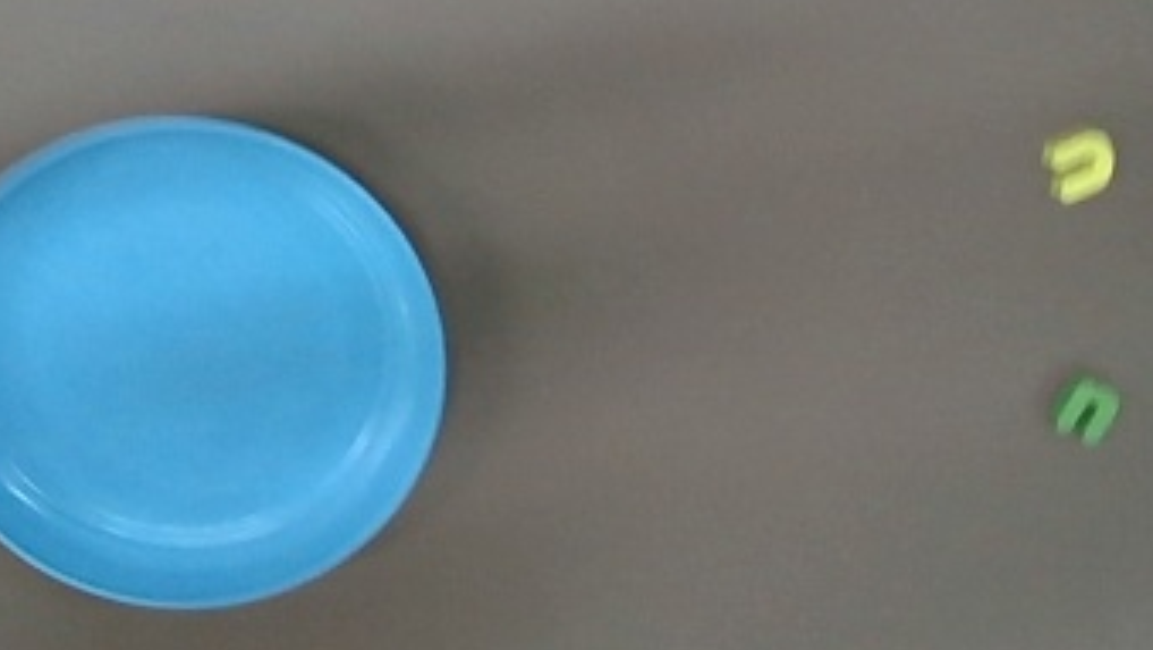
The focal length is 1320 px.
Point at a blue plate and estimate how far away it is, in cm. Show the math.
Position in the image: (175, 325)
Endpoints: (178, 120), (178, 607)
Size in the image = 607 - 120 = 487 px
Actual size ~ 19.7 cm
Depth = focal length * actual size / size in the image = 1320 * 19.7 / 487 = 53.4 cm
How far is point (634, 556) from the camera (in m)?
0.563
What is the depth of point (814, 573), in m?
0.573
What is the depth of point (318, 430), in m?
0.527
